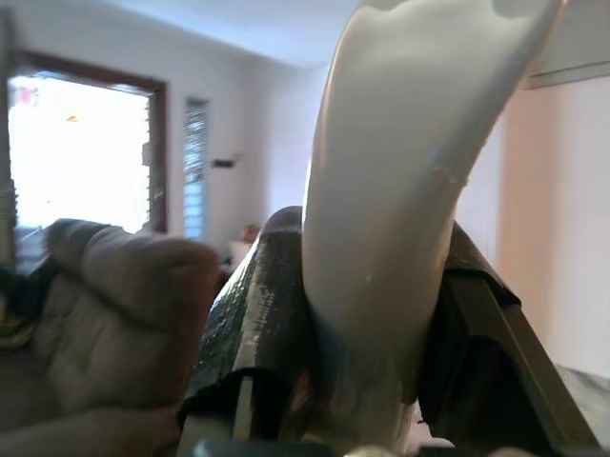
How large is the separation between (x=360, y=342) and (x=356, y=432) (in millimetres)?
20

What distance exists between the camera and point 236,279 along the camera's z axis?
65 mm

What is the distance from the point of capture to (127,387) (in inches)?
35.12

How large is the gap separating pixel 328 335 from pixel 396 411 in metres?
0.021

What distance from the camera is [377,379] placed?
0.064 metres

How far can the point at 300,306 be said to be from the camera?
60 millimetres

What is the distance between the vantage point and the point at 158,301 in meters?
0.893

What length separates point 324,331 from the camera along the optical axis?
0.062 m

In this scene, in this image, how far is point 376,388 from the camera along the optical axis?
65 millimetres

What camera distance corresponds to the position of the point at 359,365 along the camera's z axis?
0.063 metres

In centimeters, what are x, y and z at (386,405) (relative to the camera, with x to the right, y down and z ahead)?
(1.4, 3.2, 6.7)

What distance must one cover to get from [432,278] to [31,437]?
1093 mm

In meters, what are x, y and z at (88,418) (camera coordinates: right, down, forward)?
(-0.494, 0.446, 0.872)

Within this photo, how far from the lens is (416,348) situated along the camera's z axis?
0.209ft

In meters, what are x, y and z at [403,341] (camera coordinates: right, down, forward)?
(0.016, 0.019, 0.062)
